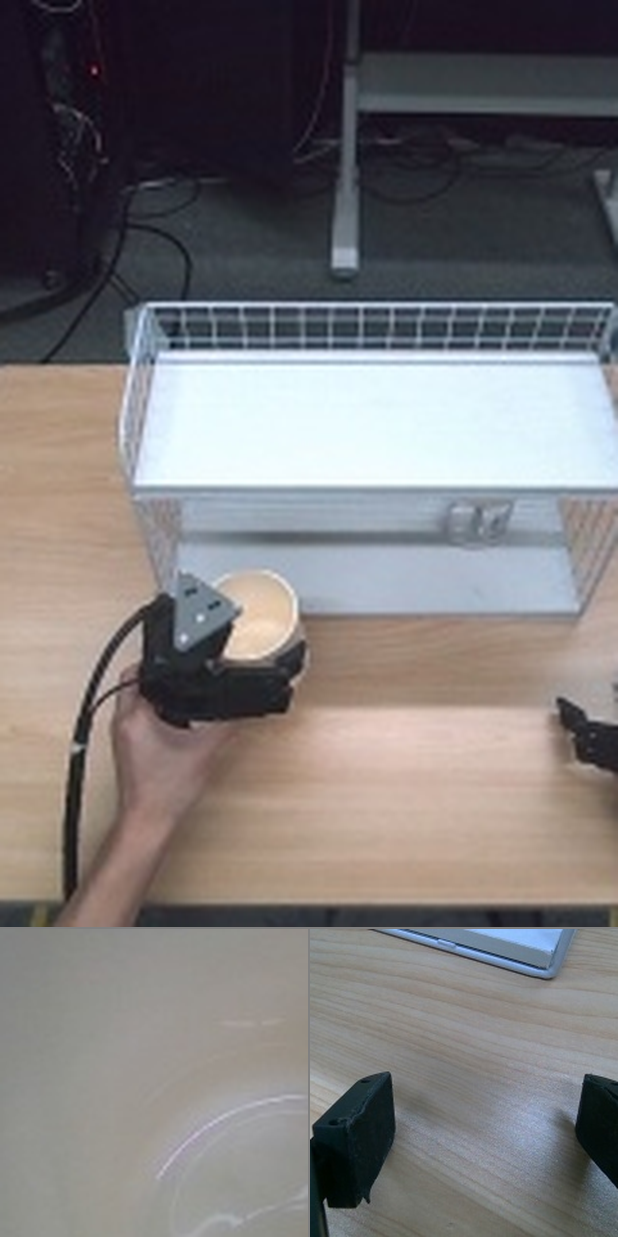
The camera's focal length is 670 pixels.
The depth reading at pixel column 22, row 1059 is 8.9cm.
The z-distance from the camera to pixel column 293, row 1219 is 12.3cm.
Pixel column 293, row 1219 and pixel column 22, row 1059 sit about 6.1cm from each other.
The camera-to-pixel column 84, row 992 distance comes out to 9.7cm.
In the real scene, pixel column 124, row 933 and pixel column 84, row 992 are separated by 1.0cm, point to point.
